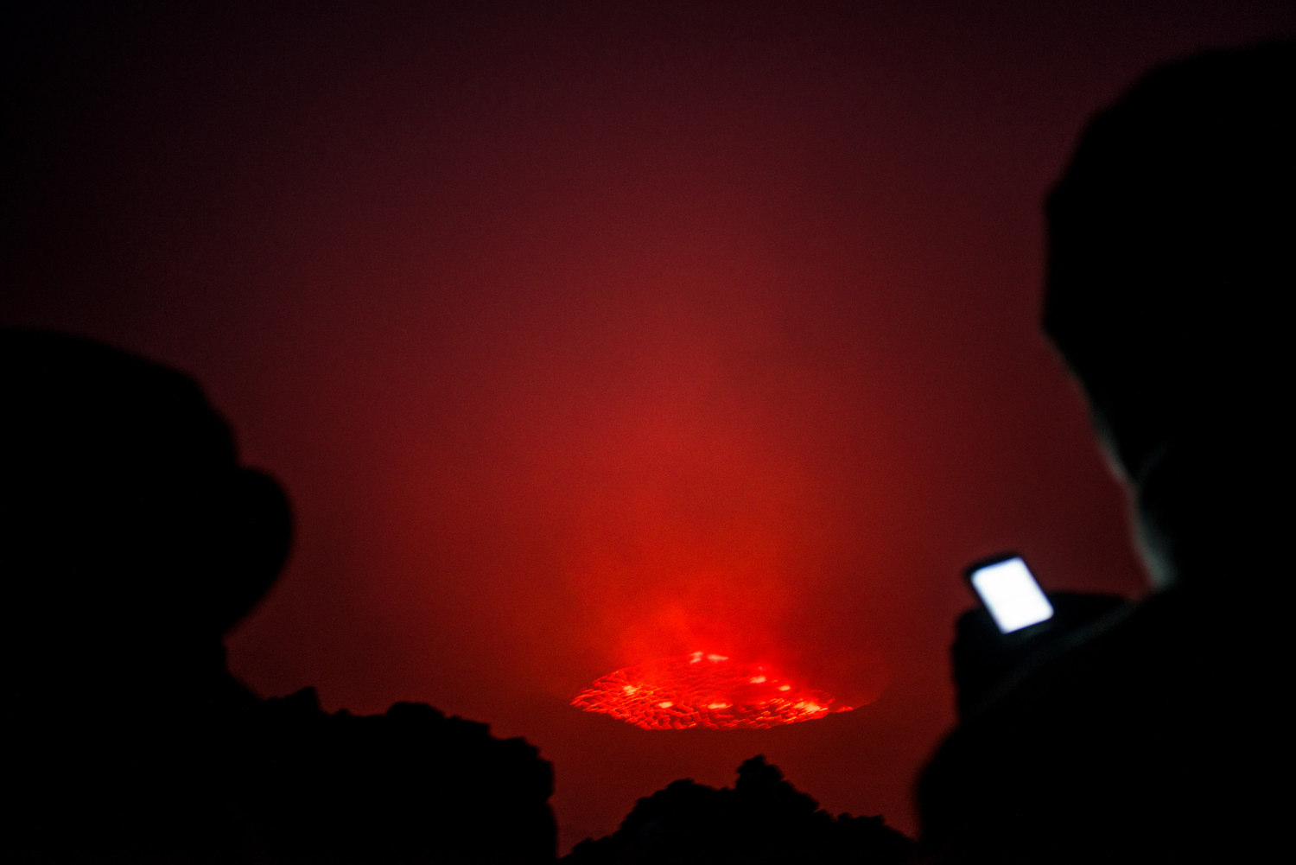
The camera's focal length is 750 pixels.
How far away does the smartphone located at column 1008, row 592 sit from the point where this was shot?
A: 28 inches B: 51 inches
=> A: 28 inches
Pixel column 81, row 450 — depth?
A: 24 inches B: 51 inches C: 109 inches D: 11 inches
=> A: 24 inches
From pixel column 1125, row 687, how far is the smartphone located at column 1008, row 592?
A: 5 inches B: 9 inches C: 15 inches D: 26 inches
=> C: 15 inches
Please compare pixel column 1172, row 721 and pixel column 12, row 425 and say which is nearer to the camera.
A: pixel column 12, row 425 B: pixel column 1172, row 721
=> B: pixel column 1172, row 721
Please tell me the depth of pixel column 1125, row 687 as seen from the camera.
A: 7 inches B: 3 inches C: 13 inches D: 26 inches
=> C: 13 inches
